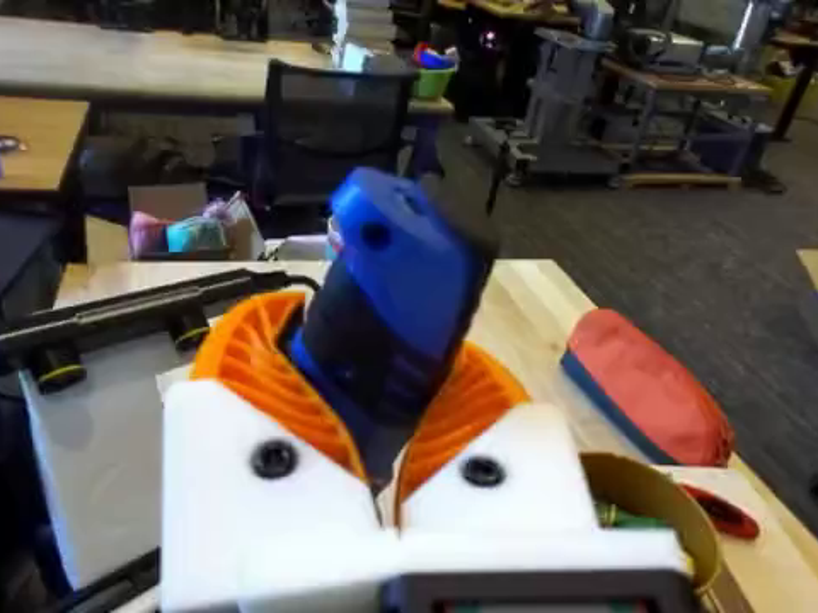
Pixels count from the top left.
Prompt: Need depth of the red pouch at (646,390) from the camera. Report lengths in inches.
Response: 27.7

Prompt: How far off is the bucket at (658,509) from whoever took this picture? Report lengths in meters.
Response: 0.533

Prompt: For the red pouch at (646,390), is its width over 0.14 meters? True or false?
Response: False

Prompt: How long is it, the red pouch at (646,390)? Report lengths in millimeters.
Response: 233

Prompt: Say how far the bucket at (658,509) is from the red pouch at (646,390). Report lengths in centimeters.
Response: 19.7

